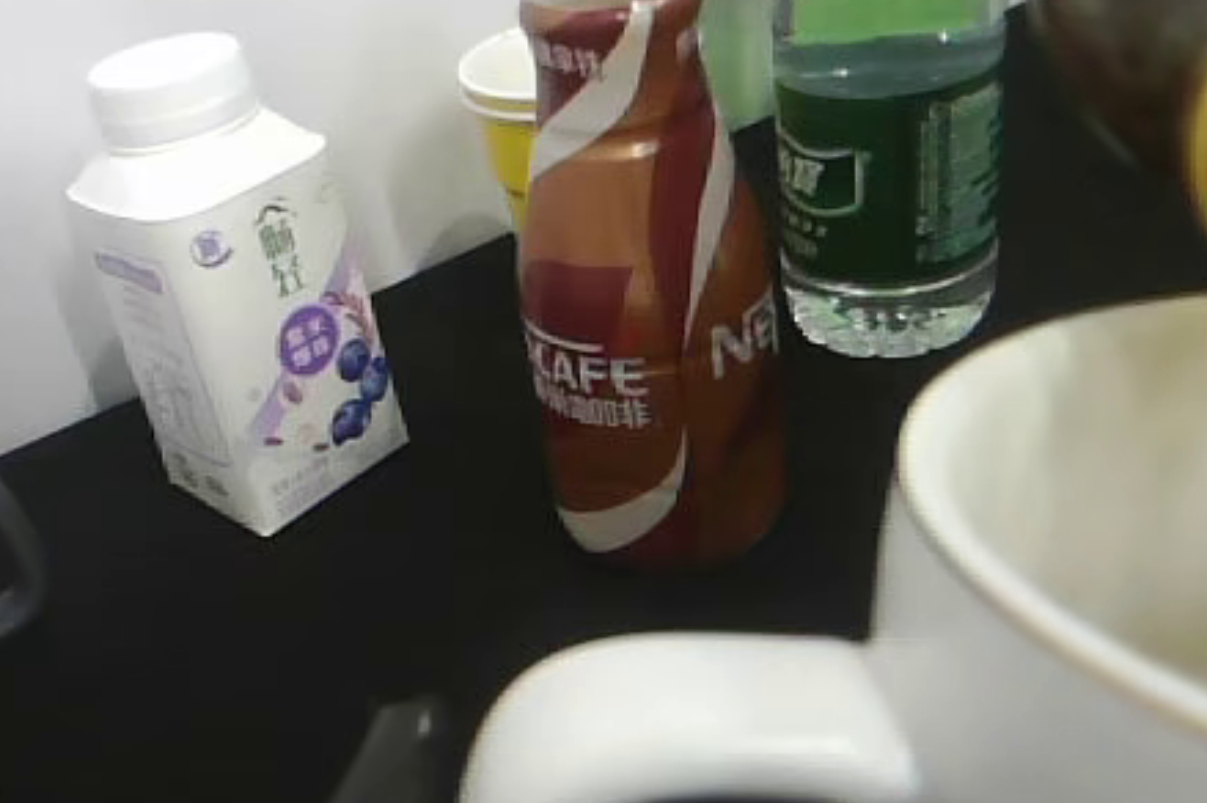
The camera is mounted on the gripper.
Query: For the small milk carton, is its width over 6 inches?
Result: no
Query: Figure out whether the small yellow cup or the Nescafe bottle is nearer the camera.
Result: The Nescafe bottle is the nearer one.
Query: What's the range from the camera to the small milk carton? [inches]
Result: Close to 13.0 inches.
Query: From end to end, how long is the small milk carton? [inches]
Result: That's around 4.9 inches.
